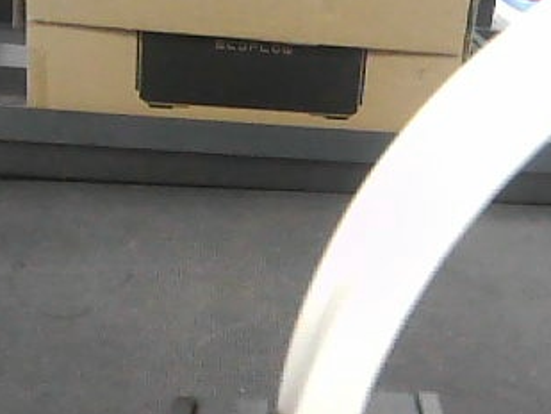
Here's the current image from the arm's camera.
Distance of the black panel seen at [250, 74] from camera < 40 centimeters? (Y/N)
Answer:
N
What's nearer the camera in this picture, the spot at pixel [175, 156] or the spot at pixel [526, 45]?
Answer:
the spot at pixel [526, 45]
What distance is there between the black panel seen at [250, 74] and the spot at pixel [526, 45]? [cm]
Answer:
84.0 centimeters
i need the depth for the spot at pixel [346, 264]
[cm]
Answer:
9.3 centimeters
